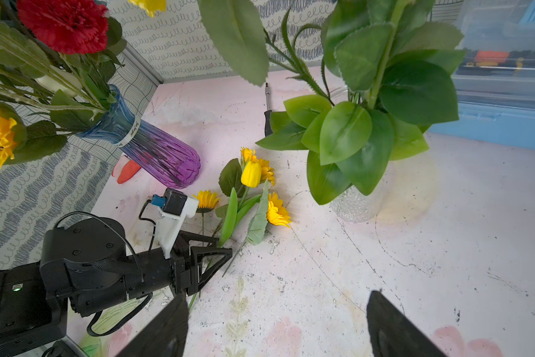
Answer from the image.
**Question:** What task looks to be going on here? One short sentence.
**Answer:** A robot arm seems to be picking up loose flowers from the table, maybe to arrange them in a vase.

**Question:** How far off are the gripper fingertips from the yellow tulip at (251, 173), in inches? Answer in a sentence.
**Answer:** The fingertips are 11.5 inches from the yellow tulip at (251, 173).

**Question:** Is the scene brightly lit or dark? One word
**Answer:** Bright

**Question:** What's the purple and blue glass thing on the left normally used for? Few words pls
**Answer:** holding cut flowers

